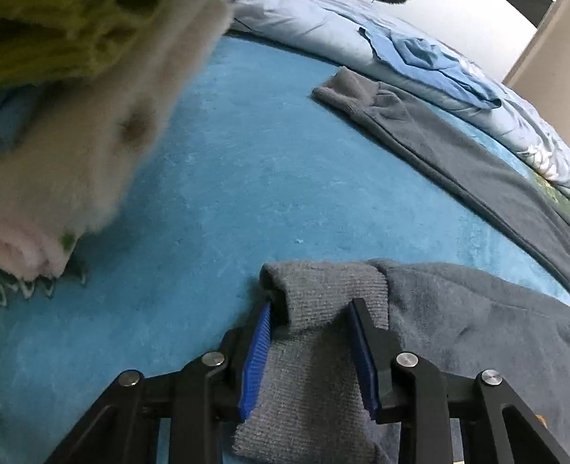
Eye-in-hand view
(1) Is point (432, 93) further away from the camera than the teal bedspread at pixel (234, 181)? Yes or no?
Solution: yes
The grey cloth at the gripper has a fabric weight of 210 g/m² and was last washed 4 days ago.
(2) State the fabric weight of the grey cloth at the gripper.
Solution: The grey cloth's fabric weight is 210 g/m².
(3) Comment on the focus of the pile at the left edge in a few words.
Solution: Slightly blurry, out of focus
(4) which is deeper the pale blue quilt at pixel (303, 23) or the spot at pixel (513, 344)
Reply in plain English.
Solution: That's the pale blue quilt.
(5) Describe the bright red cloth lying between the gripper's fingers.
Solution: The cloth between the gripper's fingers is grey, not bright red.
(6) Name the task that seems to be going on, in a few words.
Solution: Handling or folding grey clothing
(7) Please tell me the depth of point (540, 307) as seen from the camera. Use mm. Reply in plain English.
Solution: Point (540, 307) sits about 184mm away.
